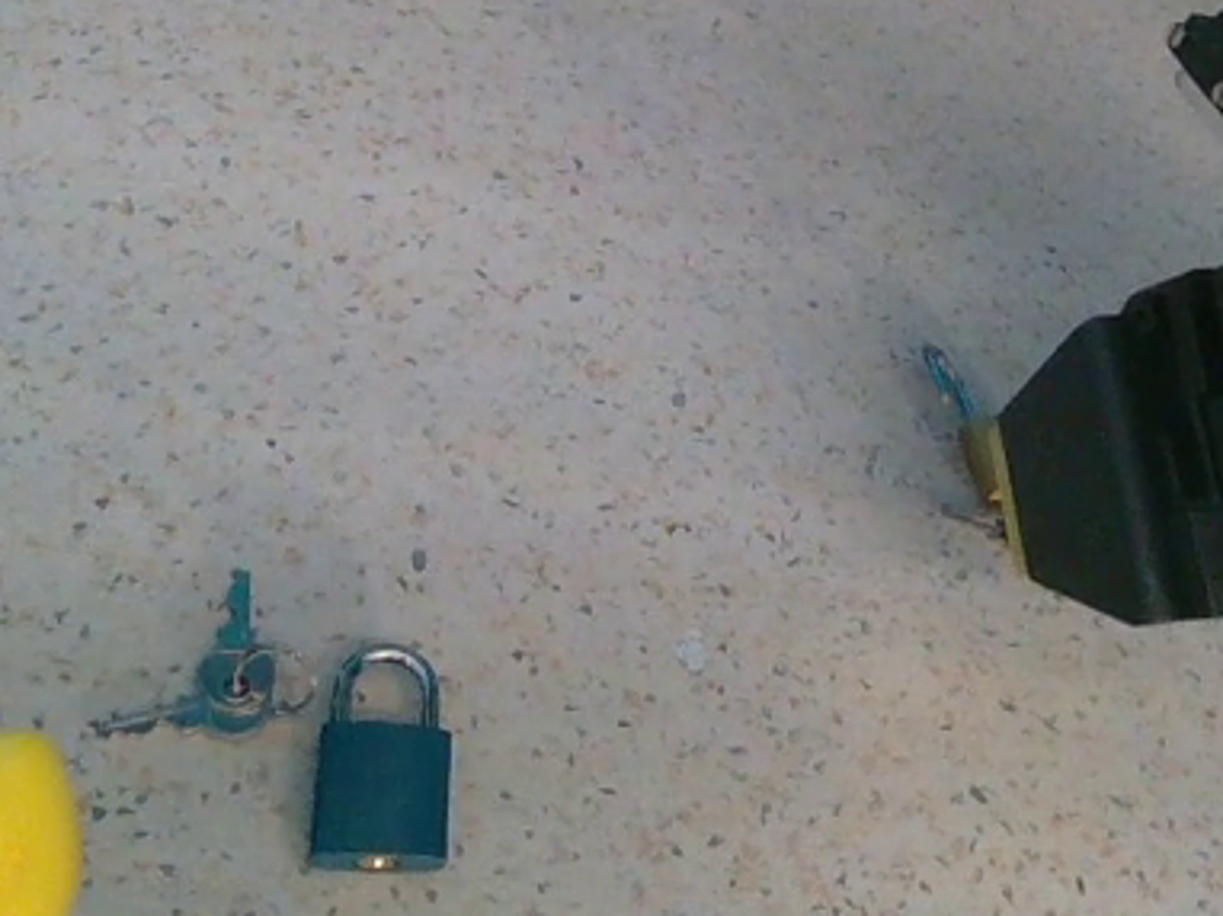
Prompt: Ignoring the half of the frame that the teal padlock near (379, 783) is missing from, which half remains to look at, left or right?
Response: left

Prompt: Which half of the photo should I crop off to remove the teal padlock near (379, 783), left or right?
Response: left

